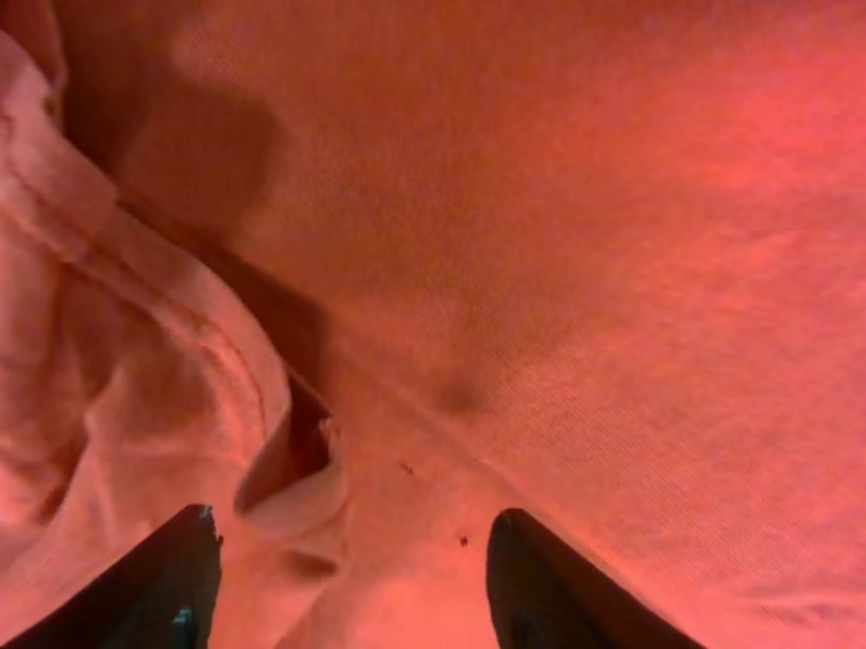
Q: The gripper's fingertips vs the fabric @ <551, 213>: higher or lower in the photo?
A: lower
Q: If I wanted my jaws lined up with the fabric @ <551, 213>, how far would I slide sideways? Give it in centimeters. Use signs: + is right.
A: 4
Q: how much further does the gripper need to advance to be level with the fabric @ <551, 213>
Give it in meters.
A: 0.03
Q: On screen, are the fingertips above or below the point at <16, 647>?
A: above
